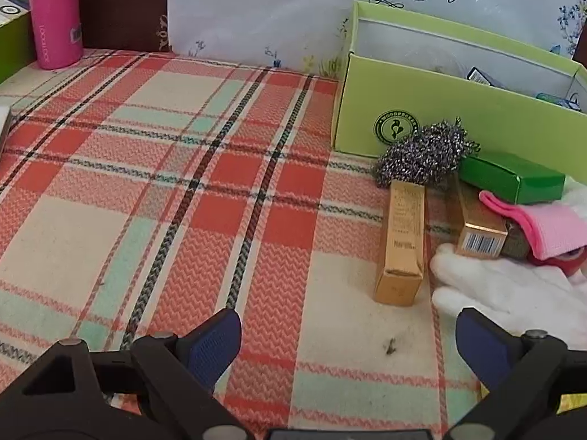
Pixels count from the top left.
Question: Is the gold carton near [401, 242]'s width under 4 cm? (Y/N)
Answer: Y

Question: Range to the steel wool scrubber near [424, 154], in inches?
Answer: 12 in

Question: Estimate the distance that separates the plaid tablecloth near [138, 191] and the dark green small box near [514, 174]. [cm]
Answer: 26 cm

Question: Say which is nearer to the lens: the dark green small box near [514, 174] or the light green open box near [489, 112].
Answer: The dark green small box

